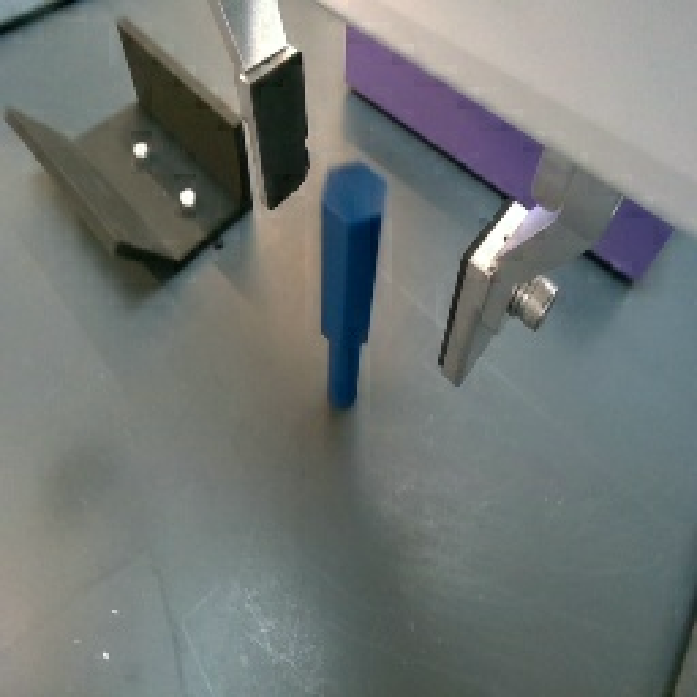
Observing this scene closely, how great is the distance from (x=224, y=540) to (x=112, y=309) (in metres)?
0.122

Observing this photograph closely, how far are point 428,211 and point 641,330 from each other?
135 mm

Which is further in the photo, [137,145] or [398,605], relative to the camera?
[137,145]

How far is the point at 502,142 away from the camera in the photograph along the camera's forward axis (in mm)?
266

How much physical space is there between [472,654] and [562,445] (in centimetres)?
9.0

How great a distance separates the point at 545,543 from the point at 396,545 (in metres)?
0.068

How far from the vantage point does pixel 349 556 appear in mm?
185

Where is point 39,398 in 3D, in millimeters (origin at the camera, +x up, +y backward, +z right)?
(-19, -212, -152)

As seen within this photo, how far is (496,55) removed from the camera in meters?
0.068

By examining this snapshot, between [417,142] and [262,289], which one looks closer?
[262,289]

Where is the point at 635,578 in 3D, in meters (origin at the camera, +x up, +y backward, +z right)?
(-0.076, -0.185, 0.130)

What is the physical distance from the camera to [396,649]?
0.560 feet

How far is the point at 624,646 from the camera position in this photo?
0.173 m

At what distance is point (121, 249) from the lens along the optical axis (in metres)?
0.212

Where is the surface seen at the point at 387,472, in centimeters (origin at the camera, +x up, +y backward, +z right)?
(-4.4, -20.2, 2.2)

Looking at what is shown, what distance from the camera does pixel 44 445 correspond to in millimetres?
202

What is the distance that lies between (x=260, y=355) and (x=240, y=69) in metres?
0.114

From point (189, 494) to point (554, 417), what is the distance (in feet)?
0.597

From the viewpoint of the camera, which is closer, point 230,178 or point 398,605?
point 398,605

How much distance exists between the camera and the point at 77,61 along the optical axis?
1.115 ft

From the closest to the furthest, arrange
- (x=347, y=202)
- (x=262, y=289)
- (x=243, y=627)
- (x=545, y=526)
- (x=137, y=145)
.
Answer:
(x=347, y=202)
(x=243, y=627)
(x=545, y=526)
(x=262, y=289)
(x=137, y=145)

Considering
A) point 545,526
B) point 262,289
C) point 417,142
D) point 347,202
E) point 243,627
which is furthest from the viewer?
point 417,142

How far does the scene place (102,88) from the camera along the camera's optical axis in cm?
32.4
